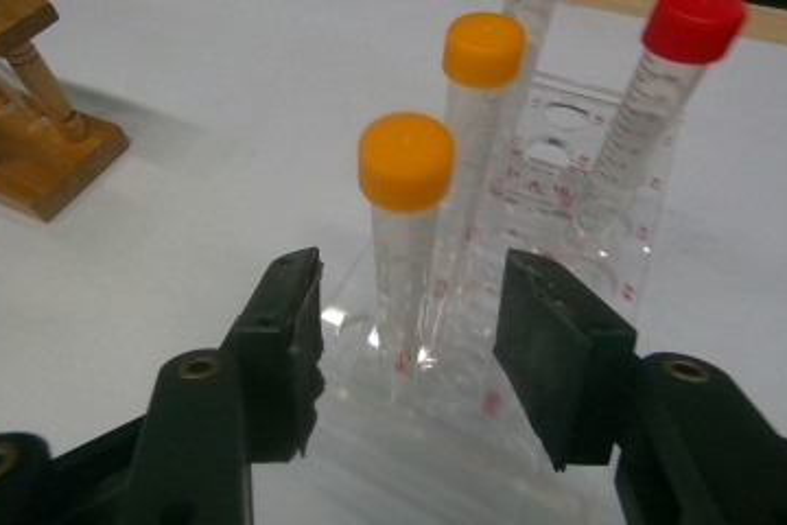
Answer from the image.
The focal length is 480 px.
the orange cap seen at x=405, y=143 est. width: 0.019 meters.
